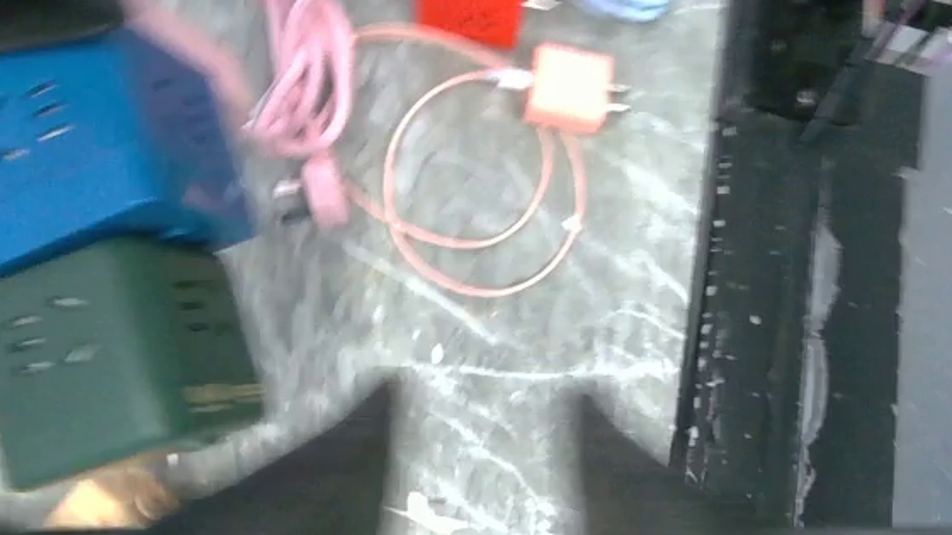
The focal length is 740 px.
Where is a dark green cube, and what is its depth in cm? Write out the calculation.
Location: (106, 333)
Endpoints: (86, 250), (139, 455)
Apparent size = √((139 - 86)² + (455 - 250)²) = 212 px
Physical size ≈ 5.5 cm
Depth = focal length · physical size / apparent size = 740 · 5.5 / 212 = 19.2 cm
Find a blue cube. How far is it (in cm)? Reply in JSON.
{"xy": [80, 124], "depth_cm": 18.9}
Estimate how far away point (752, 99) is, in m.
0.441
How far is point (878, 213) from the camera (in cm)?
43.7
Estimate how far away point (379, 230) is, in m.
0.406
